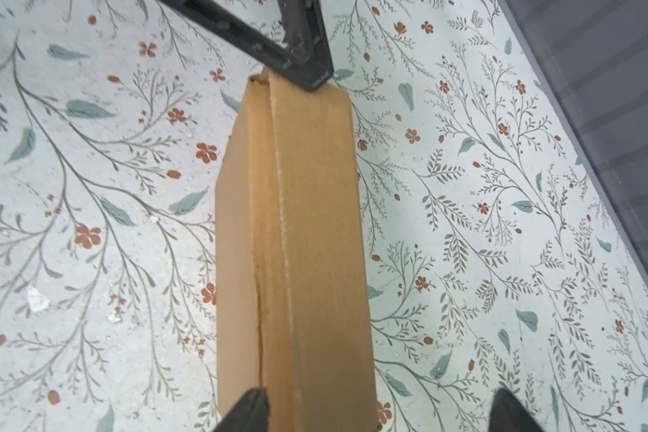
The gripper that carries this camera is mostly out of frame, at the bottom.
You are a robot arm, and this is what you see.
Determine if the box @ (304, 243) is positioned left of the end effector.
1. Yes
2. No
1.
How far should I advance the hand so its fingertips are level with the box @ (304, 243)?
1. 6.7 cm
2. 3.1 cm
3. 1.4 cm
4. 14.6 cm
1.
